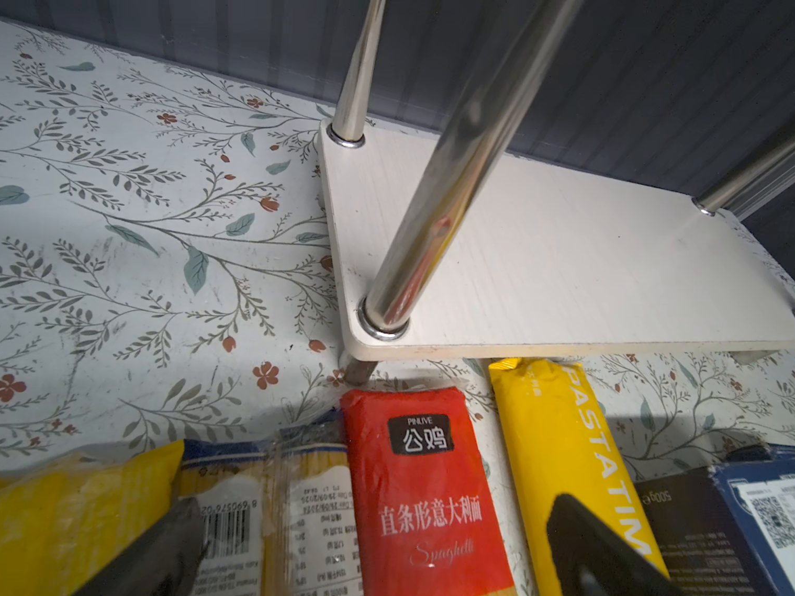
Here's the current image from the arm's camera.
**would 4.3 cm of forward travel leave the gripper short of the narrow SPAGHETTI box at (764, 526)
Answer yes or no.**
Yes

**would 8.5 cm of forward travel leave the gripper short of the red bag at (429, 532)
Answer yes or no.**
No

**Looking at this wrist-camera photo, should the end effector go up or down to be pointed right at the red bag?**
down

